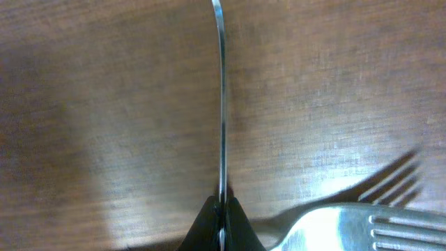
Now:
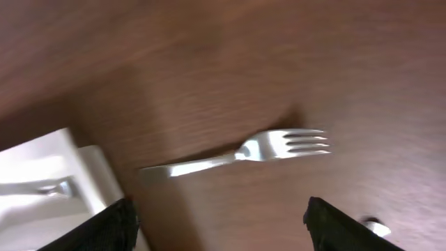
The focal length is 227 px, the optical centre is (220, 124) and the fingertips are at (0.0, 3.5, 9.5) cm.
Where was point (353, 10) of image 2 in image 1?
out of view
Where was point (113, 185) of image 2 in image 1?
out of view
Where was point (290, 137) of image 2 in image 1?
[383, 224]
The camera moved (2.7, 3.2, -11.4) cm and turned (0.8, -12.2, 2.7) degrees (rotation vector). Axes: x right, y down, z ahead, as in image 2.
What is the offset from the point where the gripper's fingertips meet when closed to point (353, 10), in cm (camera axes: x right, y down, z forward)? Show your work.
In image 1: out of view, so can't triangulate
Depth by eye ≈ 15.4 cm
Right of the camera = (x − centre x) × depth / focal length = (353 − 220) × 15.4 / 227 = 9.0 cm
Down from the camera = (y − centre y) × depth / focal length = (10 − 124) × 15.4 / 227 = -7.7 cm
Offset = (right, down, depth) − fingertips = (9.0, -7.7, 15.4) − (0.0, 3.5, 9.5) = (9.0, -11.2, 5.9) cm
Would the fingertips close on that exact spot? no
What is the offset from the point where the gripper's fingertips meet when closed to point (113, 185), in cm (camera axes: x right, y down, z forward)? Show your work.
In image 1: out of view, so can't triangulate
Depth by eye ≈ 24.9 cm
Right of the camera = (x − centre x) × depth / focal length = (113 − 220) × 24.9 / 227 = -11.7 cm
Down from the camera = (y − centre y) × depth / focal length = (185 − 124) × 24.9 / 227 = 6.7 cm
Offset = (right, down, depth) − fingertips = (-11.7, 6.7, 24.9) − (0.0, 3.5, 9.5) = (-11.7, 3.2, 15.4) cm
Would the fingertips close on that exact spot? no
